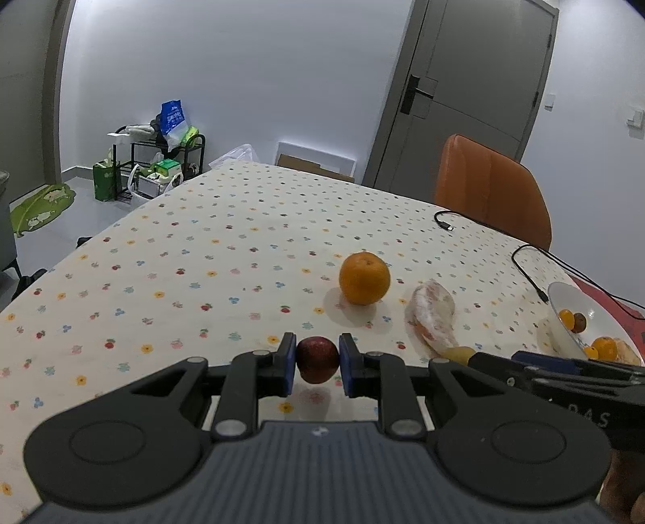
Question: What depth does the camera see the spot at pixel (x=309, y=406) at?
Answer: 0.154 metres

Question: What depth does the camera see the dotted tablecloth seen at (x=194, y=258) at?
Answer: 0.238 metres

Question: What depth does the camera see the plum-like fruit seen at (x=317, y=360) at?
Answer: 0.130 metres

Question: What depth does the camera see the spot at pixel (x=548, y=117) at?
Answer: 1.141 metres

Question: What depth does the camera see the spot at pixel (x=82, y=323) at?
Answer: 0.150 metres

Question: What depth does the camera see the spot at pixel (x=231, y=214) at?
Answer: 0.316 metres

